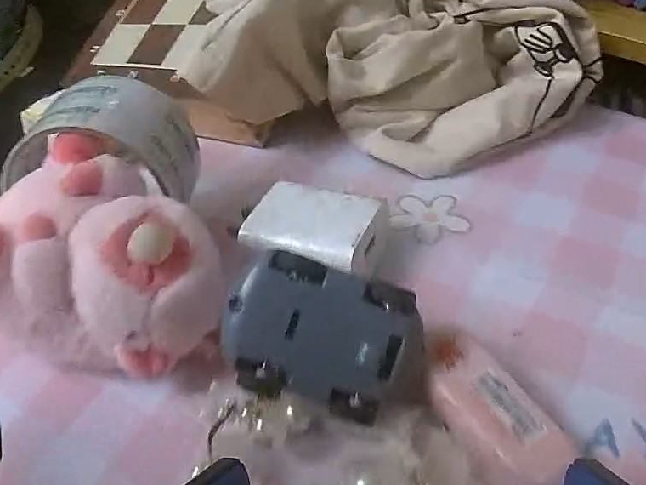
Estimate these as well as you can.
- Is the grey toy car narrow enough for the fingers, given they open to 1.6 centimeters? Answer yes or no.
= No.
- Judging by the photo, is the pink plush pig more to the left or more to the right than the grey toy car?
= left
